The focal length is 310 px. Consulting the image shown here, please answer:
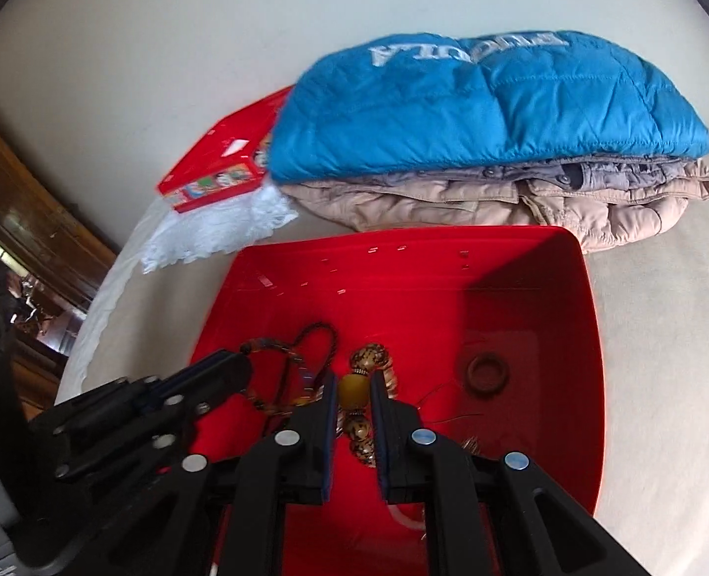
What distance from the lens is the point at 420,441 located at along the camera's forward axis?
7.4cm

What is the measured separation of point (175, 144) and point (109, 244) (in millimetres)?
1034

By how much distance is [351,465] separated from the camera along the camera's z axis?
7.01 inches

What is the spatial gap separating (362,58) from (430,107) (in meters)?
0.137

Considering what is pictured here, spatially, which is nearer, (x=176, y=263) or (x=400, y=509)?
(x=400, y=509)

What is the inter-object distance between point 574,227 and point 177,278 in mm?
471

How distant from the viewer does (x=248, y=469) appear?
0.062 m

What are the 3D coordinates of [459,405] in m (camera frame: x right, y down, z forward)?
(0.067, 0.075, 0.177)

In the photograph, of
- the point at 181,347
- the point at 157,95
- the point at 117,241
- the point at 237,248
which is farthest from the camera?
the point at 117,241

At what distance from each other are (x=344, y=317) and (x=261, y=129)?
11.88 inches

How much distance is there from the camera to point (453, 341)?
0.662 ft

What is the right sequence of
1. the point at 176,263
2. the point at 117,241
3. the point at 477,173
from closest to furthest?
the point at 477,173
the point at 176,263
the point at 117,241

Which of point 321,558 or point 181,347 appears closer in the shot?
point 321,558

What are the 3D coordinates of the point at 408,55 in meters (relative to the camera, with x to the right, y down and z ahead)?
(0.056, -0.247, 0.250)

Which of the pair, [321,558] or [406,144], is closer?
[321,558]

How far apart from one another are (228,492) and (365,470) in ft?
0.450

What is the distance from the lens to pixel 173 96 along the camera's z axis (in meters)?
0.501

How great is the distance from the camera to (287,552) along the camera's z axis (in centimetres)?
15.1

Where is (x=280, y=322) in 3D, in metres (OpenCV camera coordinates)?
(-0.067, 0.030, 0.268)

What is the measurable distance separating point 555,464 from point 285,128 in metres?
0.371

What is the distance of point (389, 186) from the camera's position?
27.0cm

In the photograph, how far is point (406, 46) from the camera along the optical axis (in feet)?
0.858

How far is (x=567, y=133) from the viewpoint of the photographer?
16.6 cm
